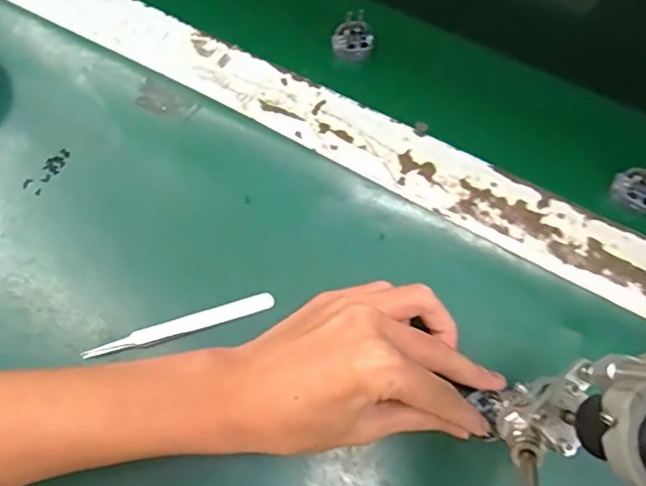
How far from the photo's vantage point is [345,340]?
0.911 feet

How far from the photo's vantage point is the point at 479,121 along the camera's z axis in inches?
21.50

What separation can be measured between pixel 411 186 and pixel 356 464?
16.9 centimetres

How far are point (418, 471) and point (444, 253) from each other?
12.6 cm

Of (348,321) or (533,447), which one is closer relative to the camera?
(533,447)

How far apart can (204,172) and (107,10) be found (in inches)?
6.09

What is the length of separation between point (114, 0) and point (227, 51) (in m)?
0.10

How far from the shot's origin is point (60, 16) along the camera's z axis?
38.9 centimetres

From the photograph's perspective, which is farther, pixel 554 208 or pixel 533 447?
pixel 554 208

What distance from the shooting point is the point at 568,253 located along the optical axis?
0.37m

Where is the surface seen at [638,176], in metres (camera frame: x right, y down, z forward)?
(0.199, -0.045, 0.393)

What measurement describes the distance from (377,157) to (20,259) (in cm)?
23.9

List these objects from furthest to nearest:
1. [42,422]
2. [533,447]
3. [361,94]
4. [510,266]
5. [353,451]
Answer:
[361,94] → [510,266] → [353,451] → [42,422] → [533,447]

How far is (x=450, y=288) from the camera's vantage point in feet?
1.19

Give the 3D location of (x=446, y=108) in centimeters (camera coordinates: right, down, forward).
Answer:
(11.5, -12.9, 55.3)

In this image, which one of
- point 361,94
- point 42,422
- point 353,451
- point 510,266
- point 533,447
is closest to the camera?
point 533,447

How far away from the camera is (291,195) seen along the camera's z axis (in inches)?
14.22

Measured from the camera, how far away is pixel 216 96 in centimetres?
37.8

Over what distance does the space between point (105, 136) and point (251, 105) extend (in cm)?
10.2

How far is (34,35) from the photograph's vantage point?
14.78 inches

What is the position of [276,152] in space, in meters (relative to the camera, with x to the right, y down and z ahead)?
(-0.031, -0.061, 0.370)

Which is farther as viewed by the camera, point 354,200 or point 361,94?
point 361,94

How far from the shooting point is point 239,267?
34.8cm
